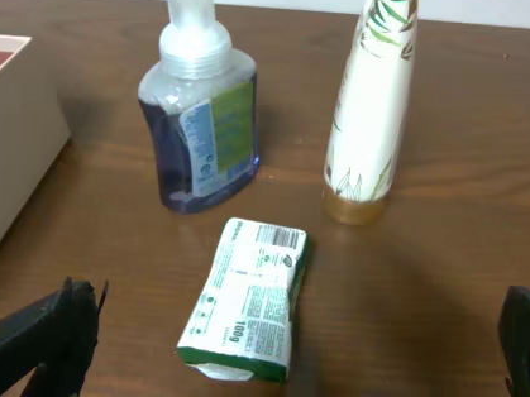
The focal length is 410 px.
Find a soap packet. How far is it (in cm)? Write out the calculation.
Location: (233, 345)
Opposite edges: (202, 294), (293, 309)
Apparent span = √((293 - 202)² + (309 - 294)²) = 92 px
Real span ≈ 4.9 cm
Depth = focal length × real span / apparent span = 410 × 4.9 / 92 = 21.8 cm
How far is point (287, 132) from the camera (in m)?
0.374
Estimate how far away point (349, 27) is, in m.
0.543
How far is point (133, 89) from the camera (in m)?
0.413
